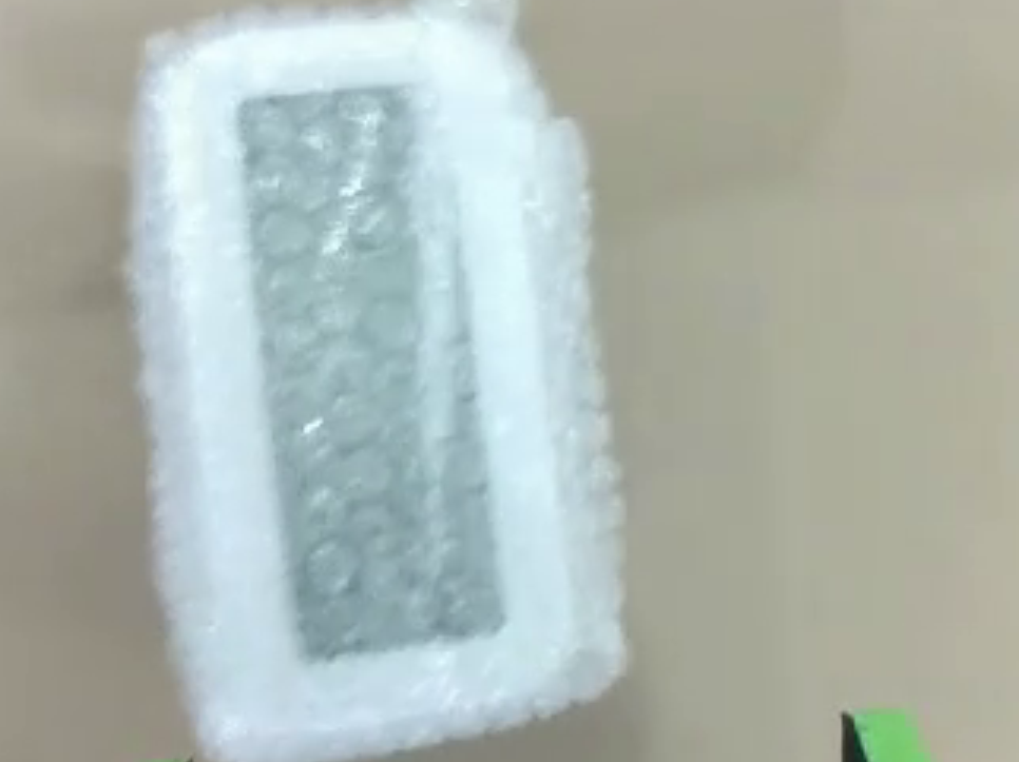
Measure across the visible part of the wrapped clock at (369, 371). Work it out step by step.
Physical span ~ 14.4 cm
Endpoints: (333, 13), (408, 746)
Span in the image = sqrt((408 - 333)**2 + (746 - 13)**2) = 737 px
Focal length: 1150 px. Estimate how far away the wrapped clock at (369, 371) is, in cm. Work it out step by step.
Distance from the camera = focal length * physical span / span in the image = 1150 * 14.4 / 737 = 22.5 cm
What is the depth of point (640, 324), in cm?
28.2
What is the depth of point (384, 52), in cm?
21.4
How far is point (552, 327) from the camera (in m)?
0.22
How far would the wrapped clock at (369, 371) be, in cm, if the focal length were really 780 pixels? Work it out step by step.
Distance from the camera = focal length * physical span / span in the image = 780 * 14.4 / 737 = 15.2 cm
